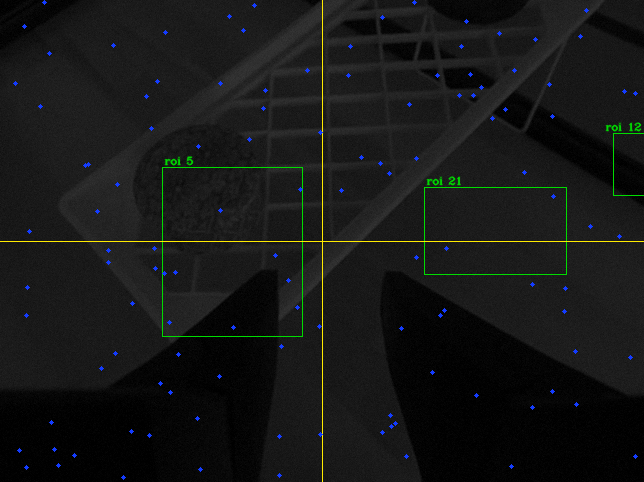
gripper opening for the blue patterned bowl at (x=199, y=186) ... 0.060 m.
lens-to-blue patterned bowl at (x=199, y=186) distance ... 0.228 m.
